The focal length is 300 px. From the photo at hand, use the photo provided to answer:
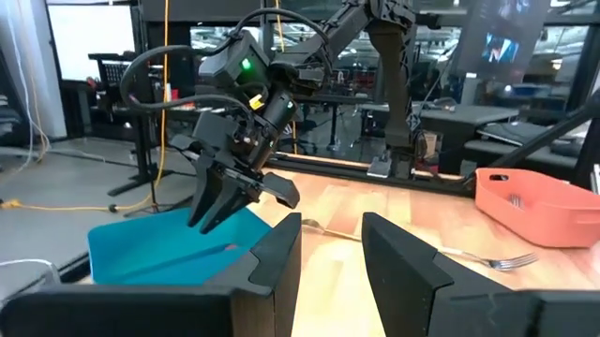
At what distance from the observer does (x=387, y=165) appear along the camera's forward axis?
81.5 cm

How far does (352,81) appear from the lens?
11.318 feet

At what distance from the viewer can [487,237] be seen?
0.52 m

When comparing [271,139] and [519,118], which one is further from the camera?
[519,118]

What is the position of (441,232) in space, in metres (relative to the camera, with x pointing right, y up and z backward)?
(0.239, -0.106, -0.523)

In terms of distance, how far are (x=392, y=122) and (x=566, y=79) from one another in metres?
3.71

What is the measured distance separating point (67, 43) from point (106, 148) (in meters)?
1.29

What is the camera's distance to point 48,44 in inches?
137.27

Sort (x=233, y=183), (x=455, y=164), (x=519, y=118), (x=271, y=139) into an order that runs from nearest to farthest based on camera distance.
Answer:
(x=233, y=183)
(x=271, y=139)
(x=455, y=164)
(x=519, y=118)

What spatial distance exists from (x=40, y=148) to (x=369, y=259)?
4.68 metres

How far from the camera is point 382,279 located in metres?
0.09

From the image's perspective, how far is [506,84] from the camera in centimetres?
117.6

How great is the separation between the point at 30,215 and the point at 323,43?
2755 millimetres

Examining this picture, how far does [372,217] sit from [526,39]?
143.5 cm

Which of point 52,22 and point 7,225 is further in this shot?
point 52,22

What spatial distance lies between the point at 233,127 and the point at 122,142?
459.2 centimetres

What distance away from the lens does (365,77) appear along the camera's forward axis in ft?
11.24

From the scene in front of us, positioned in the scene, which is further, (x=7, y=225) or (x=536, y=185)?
(x=7, y=225)

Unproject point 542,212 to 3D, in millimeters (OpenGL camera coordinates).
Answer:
(380, -66, -476)

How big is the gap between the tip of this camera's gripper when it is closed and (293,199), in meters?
0.25

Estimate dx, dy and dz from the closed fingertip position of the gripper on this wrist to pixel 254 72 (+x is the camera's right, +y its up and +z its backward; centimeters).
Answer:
(-6.8, 13.8, -25.5)

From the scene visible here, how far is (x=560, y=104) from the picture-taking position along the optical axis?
325.9cm

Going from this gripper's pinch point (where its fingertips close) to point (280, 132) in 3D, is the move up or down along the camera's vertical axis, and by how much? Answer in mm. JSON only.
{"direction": "up", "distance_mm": 71}

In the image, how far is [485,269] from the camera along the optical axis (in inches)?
16.77

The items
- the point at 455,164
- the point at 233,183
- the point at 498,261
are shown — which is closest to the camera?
the point at 233,183

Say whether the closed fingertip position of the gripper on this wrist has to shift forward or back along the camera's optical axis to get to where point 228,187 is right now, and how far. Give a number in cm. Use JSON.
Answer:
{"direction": "forward", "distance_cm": 25.4}

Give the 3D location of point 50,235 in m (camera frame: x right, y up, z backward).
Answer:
(-1.668, -0.422, -1.981)
